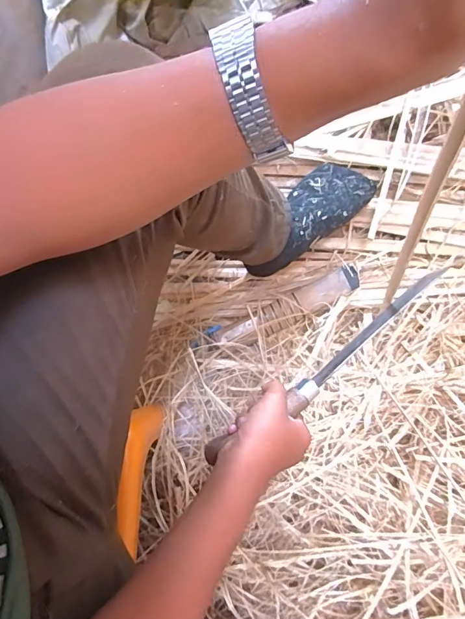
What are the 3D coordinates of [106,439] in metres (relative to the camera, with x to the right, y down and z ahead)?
(-0.110, 0.113, 0.358)

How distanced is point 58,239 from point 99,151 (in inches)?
2.21

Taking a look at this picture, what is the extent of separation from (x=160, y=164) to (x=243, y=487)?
286mm

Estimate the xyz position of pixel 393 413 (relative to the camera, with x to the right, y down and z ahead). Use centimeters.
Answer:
(24.8, 16.0, 63.5)

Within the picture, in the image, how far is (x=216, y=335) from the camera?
69.5 cm

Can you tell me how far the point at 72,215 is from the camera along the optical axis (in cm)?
22.2

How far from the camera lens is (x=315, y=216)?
25.38 inches

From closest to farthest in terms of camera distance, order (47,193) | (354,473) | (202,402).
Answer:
(47,193), (354,473), (202,402)

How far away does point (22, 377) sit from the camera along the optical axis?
310 millimetres

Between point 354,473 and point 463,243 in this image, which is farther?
point 463,243

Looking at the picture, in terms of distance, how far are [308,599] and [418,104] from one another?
2.466ft

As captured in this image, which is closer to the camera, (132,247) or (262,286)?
(132,247)

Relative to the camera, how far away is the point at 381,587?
468 millimetres

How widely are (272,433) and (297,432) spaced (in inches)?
1.29

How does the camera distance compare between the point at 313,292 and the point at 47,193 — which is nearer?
the point at 47,193

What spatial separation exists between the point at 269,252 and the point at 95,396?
34.0 cm

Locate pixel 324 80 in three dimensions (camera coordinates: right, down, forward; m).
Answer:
(0.040, -0.099, 0.178)

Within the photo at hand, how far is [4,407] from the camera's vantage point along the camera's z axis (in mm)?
313

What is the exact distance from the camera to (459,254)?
693mm

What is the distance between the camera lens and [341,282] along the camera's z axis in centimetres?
69.0

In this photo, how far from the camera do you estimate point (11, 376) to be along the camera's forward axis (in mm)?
307

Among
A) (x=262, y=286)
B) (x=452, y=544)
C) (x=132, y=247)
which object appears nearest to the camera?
(x=132, y=247)
